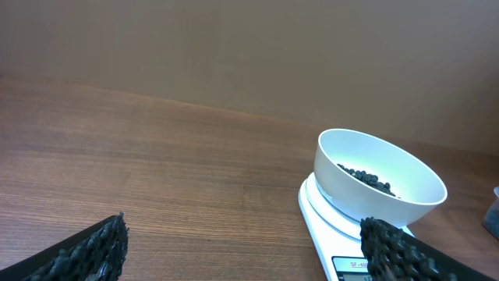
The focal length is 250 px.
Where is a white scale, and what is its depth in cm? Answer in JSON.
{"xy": [333, 227], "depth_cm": 31.7}
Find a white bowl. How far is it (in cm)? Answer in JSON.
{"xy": [351, 148], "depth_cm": 41.0}
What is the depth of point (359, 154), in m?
0.413
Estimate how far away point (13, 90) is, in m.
0.468
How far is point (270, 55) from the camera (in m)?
0.569
